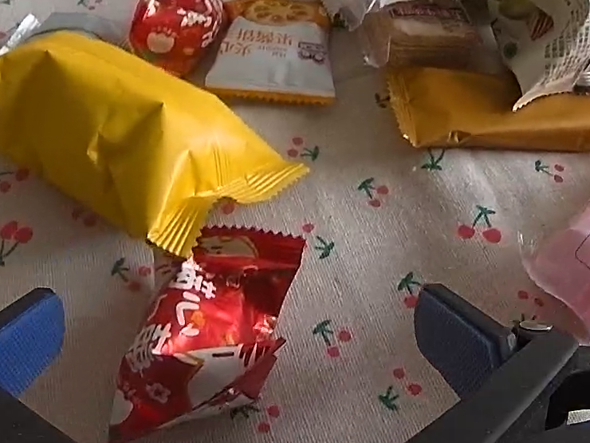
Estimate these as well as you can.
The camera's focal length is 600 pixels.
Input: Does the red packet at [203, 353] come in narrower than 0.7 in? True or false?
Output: false
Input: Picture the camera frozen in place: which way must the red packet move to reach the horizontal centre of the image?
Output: right
